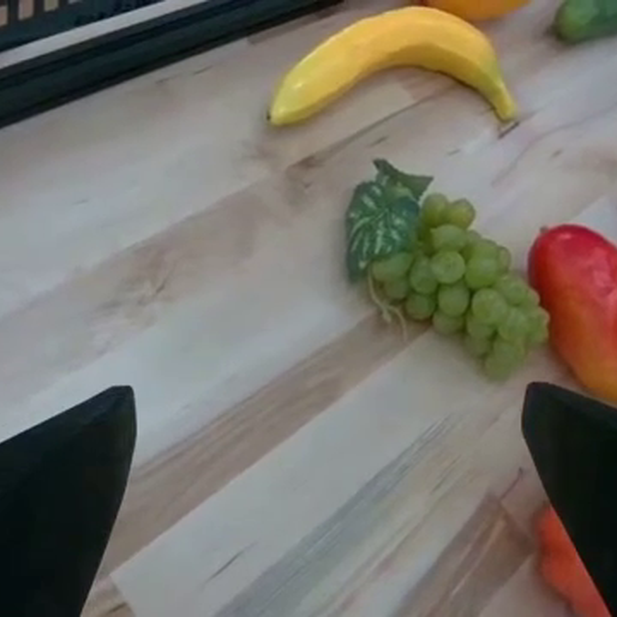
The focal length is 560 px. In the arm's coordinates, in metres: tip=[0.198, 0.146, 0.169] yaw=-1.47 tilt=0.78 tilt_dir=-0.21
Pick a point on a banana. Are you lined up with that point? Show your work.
Banana: pixel (408, 36)
Going straight down, the gripper lands at: (195, 489)
Error right in the picture ≈ 0.121 m
Error up in the picture ≈ 0.290 m
Picture right, in the arm's axes = (cos(yaw), sin(yaw)) = (cos(-1.47), sin(-1.47)) = (0.101, -0.995)
Picture up, in the arm's axes = (-sin(yaw), cos(yaw)) = (0.995, 0.101)
Move = error right × picture right + error up × picture up = 0.121 × (0.101, -0.995) + 0.290 × (0.995, 0.101) = (0.301, -0.091) m
Goal = tip + move = (0.198, 0.146) + (0.301, -0.091) = (0.499, 0.055) m
Length of the move = √(0.301² + (-0.091)²) = 0.314 m
Lined up (within 0.02 m)? 0.314 ≥ 0.02, so no
